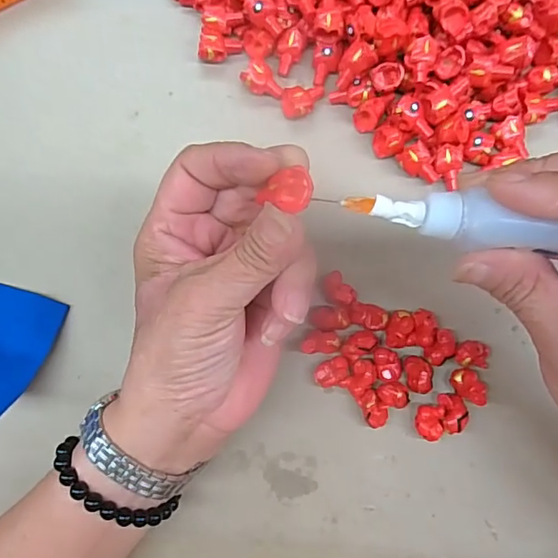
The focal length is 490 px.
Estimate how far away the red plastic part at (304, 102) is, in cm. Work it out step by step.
Opposite edges: (281, 95), (322, 95)
Actual size ≈ 2.4 cm
Size in pixels = 322 - 281 = 41 px
Distance = focal length * actual size / size in pixels = 490 * 2.4 / 41 = 28.7 cm
